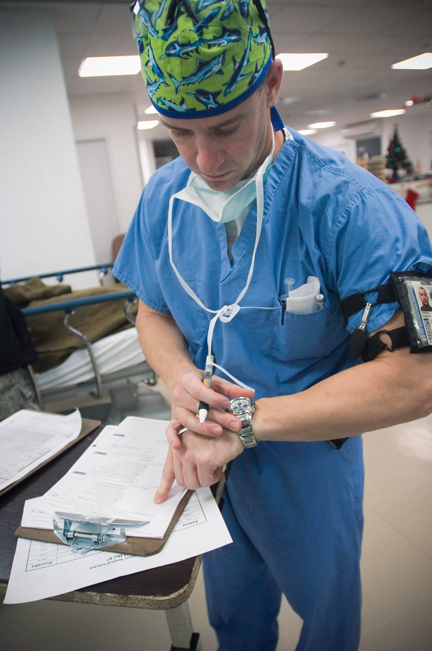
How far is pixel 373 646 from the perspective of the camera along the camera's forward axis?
53.9 inches

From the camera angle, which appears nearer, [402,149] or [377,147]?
[402,149]

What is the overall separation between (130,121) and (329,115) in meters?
7.06

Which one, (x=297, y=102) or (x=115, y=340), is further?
(x=297, y=102)

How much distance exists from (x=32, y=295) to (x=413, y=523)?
95.7 inches

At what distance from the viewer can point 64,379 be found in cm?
241

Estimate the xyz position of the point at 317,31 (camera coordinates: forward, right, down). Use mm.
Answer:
(4523, 1092, -3177)

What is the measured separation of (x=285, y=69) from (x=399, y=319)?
6.22 meters

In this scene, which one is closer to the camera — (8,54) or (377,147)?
(8,54)

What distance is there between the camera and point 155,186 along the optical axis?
3.42 feet

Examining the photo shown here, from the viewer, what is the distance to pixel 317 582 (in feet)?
3.25

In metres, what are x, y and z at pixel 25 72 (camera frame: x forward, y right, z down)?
(3.53, -1.61, -2.13)

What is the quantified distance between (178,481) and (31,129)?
3805 mm

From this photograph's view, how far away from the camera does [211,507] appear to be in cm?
73

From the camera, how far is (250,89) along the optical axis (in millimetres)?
693

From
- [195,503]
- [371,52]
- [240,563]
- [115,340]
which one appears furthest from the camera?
[371,52]

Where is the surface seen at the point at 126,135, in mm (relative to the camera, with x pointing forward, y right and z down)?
(6148, -1312, -2793)

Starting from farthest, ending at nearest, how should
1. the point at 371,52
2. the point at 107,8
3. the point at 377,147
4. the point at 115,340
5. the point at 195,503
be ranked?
the point at 377,147, the point at 371,52, the point at 107,8, the point at 115,340, the point at 195,503

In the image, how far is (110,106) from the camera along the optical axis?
602cm

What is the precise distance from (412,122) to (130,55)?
461 inches

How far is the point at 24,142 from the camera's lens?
11.9 feet

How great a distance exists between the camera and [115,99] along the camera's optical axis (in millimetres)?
6016

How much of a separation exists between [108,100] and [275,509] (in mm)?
6428
